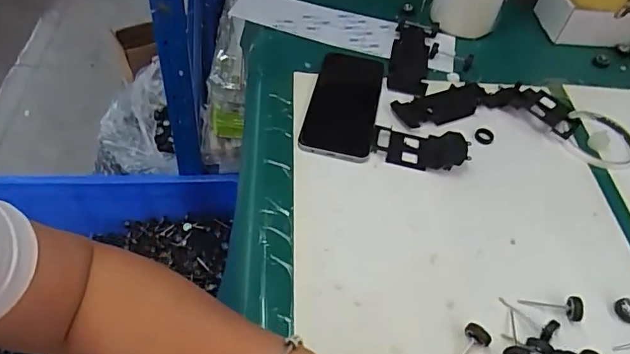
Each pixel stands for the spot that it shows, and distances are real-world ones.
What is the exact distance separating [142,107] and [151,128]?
0.116 m

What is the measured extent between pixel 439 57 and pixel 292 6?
213 mm

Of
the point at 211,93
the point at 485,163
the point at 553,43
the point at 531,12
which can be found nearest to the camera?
the point at 485,163

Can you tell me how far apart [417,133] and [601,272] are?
0.698ft

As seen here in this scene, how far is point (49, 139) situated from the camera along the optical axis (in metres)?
1.631

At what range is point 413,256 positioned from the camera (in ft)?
1.423

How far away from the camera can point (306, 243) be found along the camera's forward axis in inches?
16.69

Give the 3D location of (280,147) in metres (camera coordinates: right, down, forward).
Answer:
(-0.037, -0.031, 0.493)

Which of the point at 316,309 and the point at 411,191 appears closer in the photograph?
the point at 316,309

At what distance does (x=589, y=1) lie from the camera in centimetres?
65.2

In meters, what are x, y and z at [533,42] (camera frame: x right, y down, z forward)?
(0.299, -0.185, 0.659)

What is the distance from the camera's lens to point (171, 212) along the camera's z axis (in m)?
1.054

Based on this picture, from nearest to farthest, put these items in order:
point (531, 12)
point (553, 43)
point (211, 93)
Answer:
point (553, 43) → point (531, 12) → point (211, 93)

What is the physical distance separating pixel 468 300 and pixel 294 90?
28.9 centimetres

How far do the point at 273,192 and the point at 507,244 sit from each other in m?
0.221

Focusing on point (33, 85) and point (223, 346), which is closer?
point (223, 346)

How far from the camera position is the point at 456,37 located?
644 millimetres

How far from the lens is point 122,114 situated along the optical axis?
1209 millimetres

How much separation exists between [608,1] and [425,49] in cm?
26.7

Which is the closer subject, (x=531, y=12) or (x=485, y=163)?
(x=485, y=163)

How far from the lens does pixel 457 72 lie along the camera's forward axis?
60.4 cm

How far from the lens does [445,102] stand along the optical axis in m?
0.555

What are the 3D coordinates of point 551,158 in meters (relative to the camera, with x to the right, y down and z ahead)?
(0.252, -0.020, 0.518)
